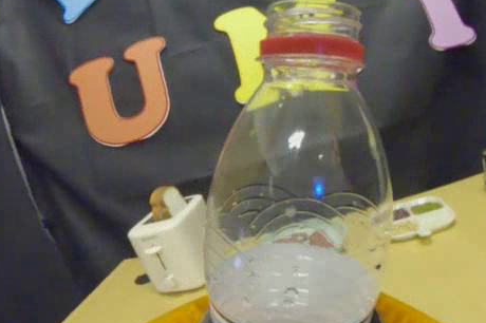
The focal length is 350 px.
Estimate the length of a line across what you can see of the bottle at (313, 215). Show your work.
Actual size ~ 5.7 cm
Endpoints: (208, 206), (389, 222)
Size in the image = sqrt((389 - 208)**2 + (222 - 206)**2) = 182 px
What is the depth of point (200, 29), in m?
0.877
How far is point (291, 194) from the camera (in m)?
0.095
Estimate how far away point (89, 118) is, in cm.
87.8
